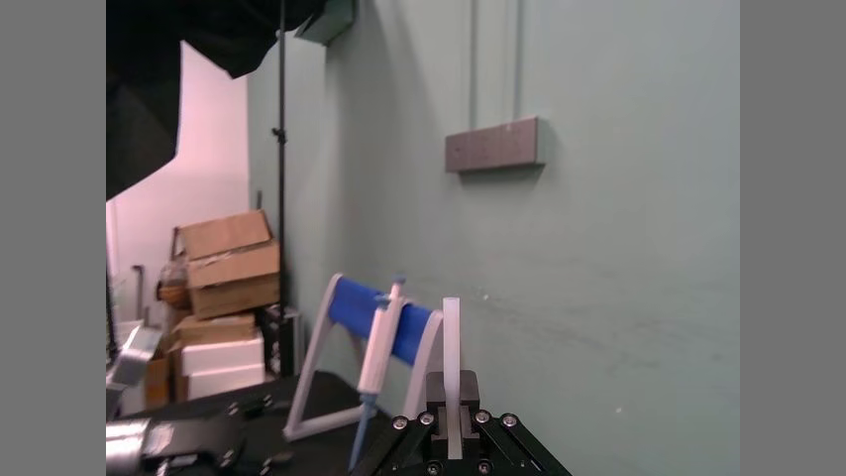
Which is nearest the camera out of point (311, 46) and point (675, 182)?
Point (675, 182)
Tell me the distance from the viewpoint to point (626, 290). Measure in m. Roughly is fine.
0.65 m
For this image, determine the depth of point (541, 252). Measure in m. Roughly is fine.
0.78 m
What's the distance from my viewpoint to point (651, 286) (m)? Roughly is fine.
0.62 m
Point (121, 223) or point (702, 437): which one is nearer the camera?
Point (702, 437)
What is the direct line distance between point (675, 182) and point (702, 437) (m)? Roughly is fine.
0.38 m
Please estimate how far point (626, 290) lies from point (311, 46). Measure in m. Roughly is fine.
1.57 m
